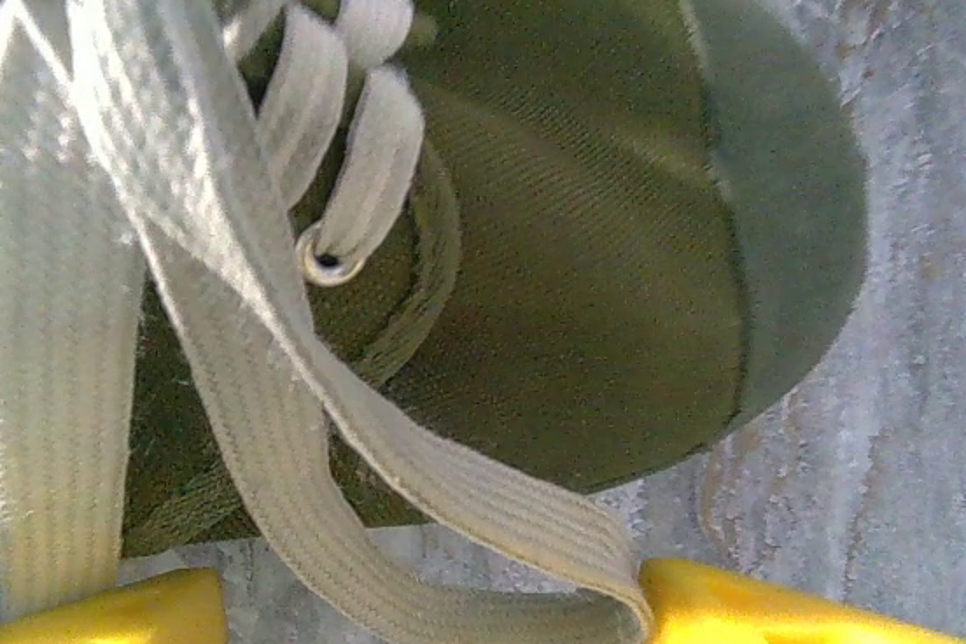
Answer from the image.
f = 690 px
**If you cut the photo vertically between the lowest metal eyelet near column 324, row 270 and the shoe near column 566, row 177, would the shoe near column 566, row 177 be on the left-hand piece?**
No.

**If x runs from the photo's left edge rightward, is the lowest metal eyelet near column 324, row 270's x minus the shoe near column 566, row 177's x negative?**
Yes.

